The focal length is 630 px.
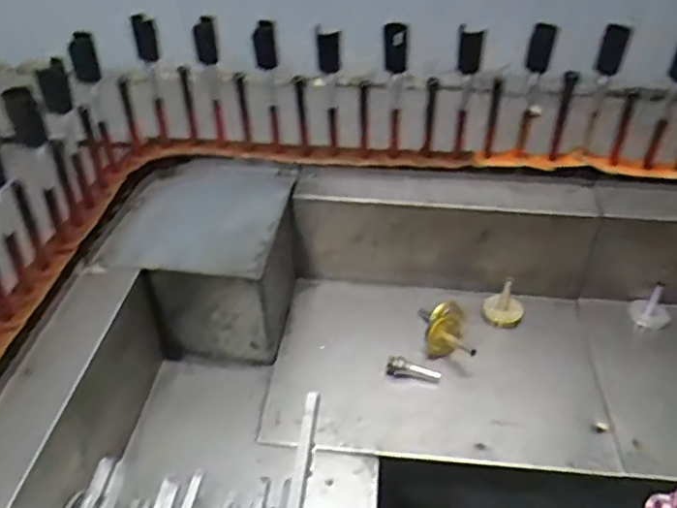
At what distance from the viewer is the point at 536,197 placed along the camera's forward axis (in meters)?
1.05

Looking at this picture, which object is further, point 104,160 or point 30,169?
point 104,160

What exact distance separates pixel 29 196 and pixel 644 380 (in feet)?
3.17

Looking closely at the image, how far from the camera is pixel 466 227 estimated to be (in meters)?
1.05

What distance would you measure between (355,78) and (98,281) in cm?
48.2

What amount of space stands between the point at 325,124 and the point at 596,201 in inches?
17.93

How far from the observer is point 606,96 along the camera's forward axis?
125.7 cm

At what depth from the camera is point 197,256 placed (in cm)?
89.2

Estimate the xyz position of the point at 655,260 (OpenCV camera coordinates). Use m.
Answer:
(0.545, 0.011, 1.084)

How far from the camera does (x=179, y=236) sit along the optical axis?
3.025ft

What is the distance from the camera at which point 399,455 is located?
0.86 meters

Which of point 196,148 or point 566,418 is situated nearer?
point 566,418

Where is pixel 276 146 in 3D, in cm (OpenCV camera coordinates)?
(-10.6, -18.3, 107.9)

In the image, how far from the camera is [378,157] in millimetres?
1046

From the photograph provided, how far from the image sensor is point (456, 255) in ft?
3.62

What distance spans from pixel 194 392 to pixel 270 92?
1.637 feet

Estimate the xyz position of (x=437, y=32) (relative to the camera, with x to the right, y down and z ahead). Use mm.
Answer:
(143, -320, 911)

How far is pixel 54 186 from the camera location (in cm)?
84.6

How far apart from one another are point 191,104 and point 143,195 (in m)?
0.17

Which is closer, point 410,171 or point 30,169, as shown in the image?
point 30,169

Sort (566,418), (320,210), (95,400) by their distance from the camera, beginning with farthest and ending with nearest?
(320,210)
(566,418)
(95,400)

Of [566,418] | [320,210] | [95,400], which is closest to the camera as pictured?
[95,400]

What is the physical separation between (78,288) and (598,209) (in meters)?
0.79
